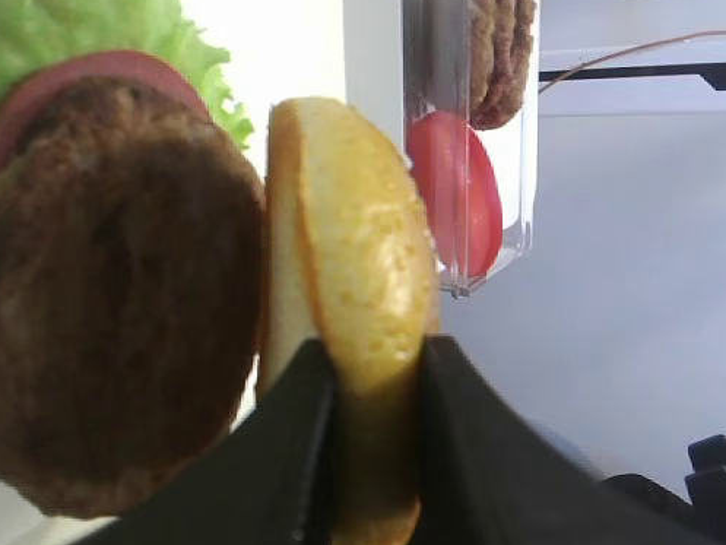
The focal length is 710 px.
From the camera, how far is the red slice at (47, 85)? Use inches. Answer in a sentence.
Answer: It's 5.1 inches away.
